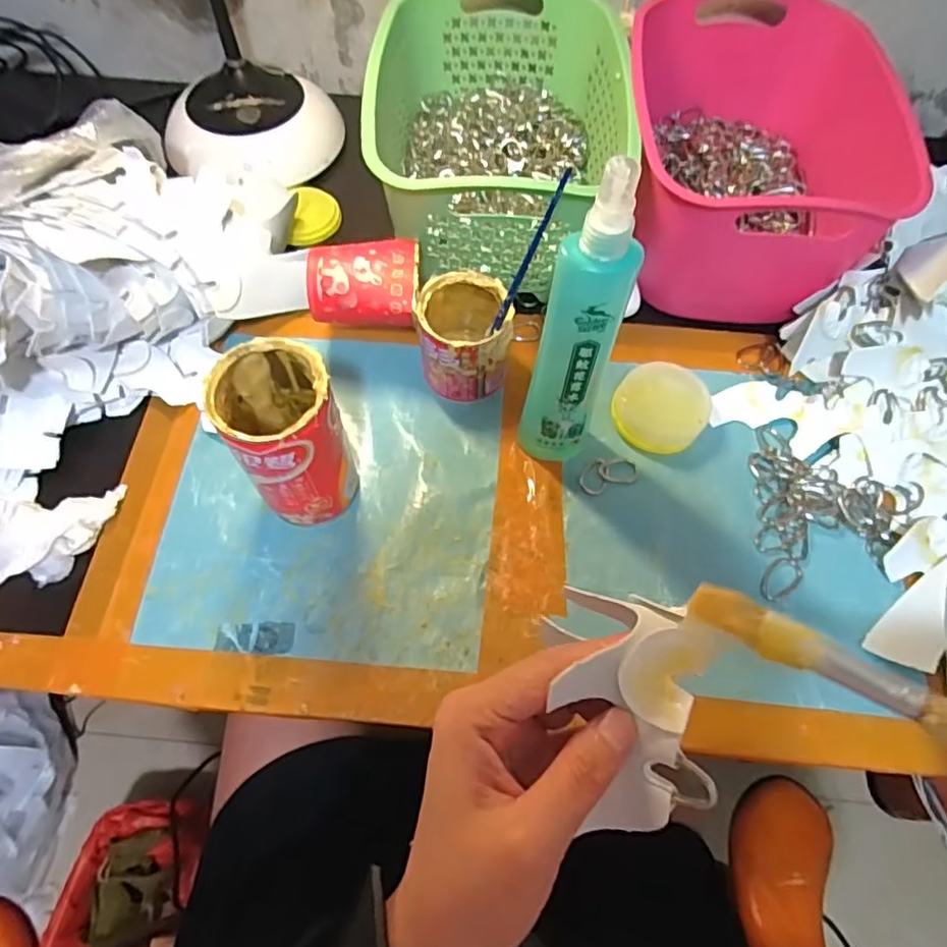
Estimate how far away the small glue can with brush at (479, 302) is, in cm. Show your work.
Edge pixels: (564, 170), (486, 398)
Real size across the line of sight ≈ 16.1 cm
Size in pixels = √((564 − 486)² + (398 − 170)²) = 241 px
Focal length ≈ 610 px
Depth = focal length × real size / size in pixels = 610 × 16.1 / 241 = 40.8 cm
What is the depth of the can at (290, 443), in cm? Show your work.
Edge pixels: (253, 339), (309, 525)
Real size across the line of sight ≈ 12.0 cm
Size in pixels = √((309 − 253)² + (525 − 339)²) = 194 px
Depth = focal length × real size / size in pixels = 610 × 12.0 / 194 = 37.7 cm
